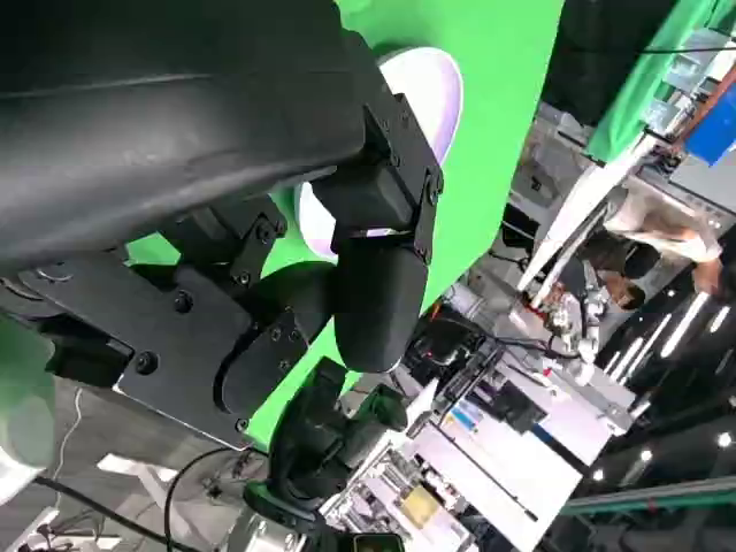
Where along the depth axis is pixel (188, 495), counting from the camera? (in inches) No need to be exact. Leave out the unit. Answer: 89
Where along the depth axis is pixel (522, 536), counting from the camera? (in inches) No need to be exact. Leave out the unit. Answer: 103
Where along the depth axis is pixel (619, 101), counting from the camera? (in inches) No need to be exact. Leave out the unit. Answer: 34
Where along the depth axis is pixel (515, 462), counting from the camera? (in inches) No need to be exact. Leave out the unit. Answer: 108
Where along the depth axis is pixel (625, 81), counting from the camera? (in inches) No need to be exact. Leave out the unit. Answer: 33
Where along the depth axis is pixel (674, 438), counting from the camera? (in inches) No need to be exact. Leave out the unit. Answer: 158
